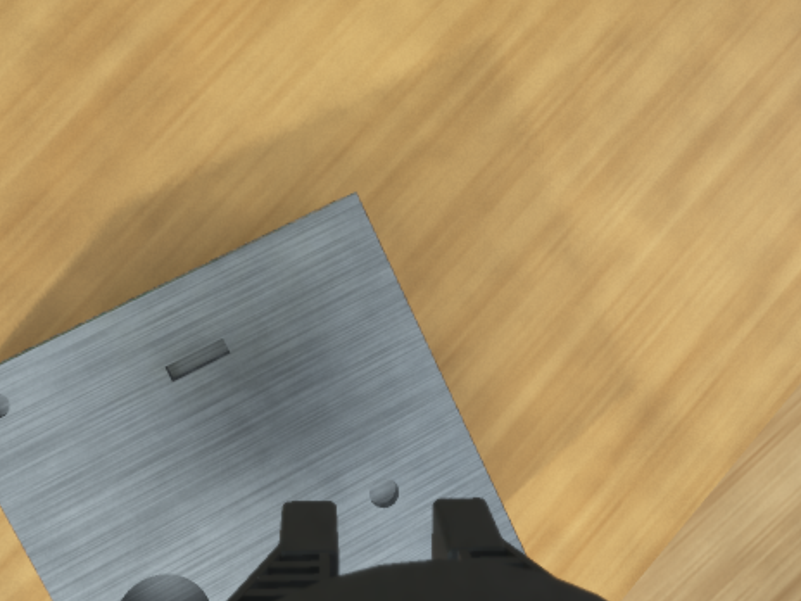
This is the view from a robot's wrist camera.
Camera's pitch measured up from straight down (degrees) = 16
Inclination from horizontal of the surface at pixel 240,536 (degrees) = 0
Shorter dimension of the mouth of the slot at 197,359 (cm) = 0.5
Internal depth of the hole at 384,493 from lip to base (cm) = 0.4
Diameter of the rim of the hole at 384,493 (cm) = 0.9
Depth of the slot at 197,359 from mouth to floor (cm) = 0.6
